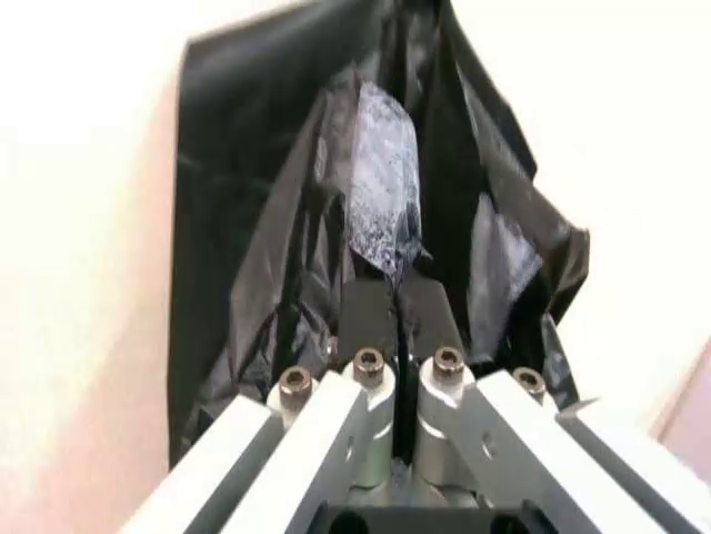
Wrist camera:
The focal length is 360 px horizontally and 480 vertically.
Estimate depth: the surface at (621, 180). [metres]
approximately 0.458 m
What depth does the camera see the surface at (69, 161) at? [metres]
approximately 0.217 m
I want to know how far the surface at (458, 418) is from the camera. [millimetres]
approximately 82 mm
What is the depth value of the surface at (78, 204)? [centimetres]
approximately 22.6 cm
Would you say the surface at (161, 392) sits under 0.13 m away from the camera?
no
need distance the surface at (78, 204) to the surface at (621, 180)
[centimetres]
approximately 57.2 cm
